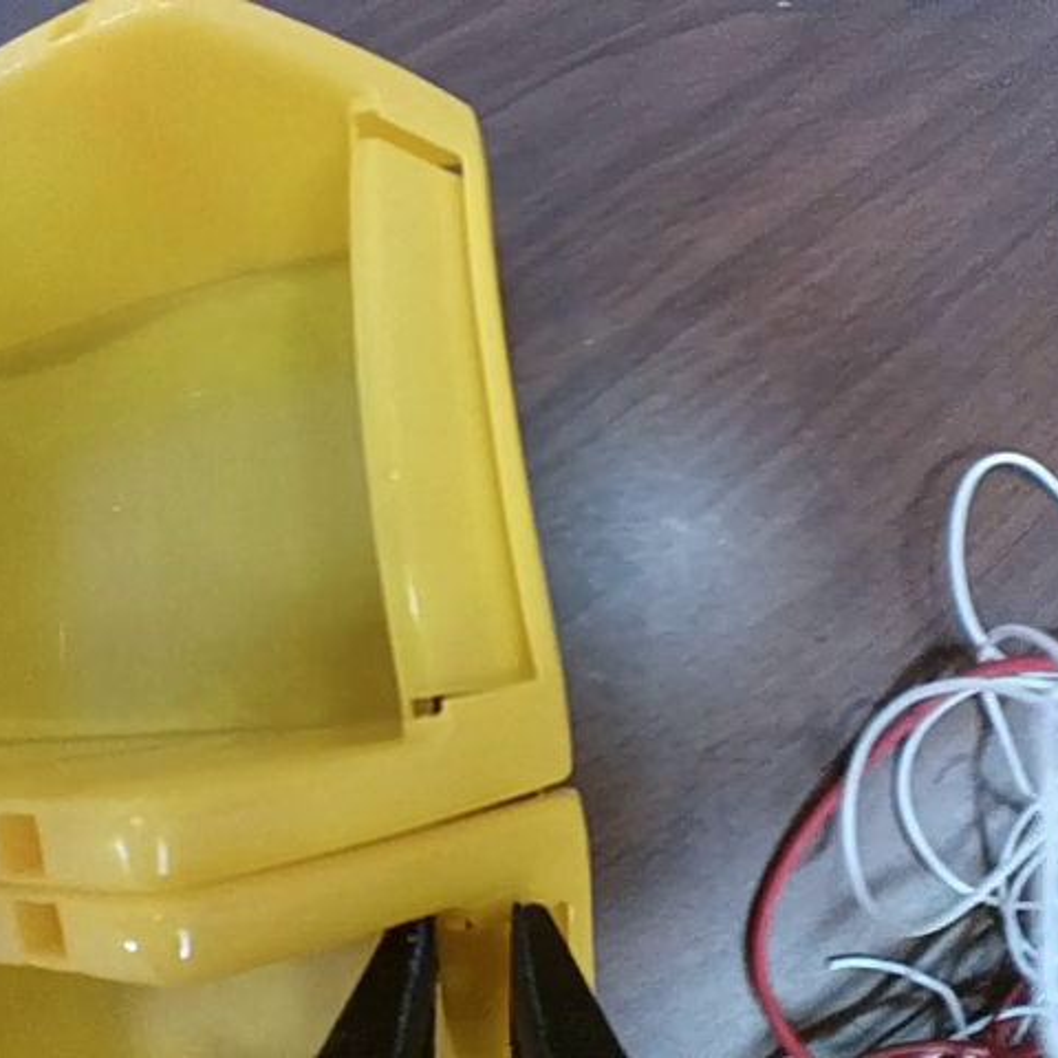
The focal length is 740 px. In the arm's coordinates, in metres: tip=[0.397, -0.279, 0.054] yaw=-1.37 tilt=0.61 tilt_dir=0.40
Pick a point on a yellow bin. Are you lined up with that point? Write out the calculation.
Yellow bin: at (146, 583)
Spot straight below the gripper: (474, 935)
Gap right in the picture ≈ -0.075 m
Gap up in the picture ≈ 0.054 m
Picture right, in the arm's axes = (cos(yaw), sin(yaw)) = (cos(-1.37), sin(-1.37)) = (0.199, -0.980)
Picture up, in the arm's axes = (-sin(yaw), cos(yaw)) = (0.980, 0.199)
Move = gap right * picture right + gap up * picture up = -0.075 * (0.199, -0.980) + 0.054 * (0.980, 0.199) = (0.038, 0.084) m
Target = tip + move = (0.397, -0.279) + (0.038, 0.084) = (0.435, -0.195) m
Length of the move = sqrt(0.038^2 + 0.084^2) = 0.092 m
Lined up (within 0.02 m)? 0.092 >= 0.02, so no
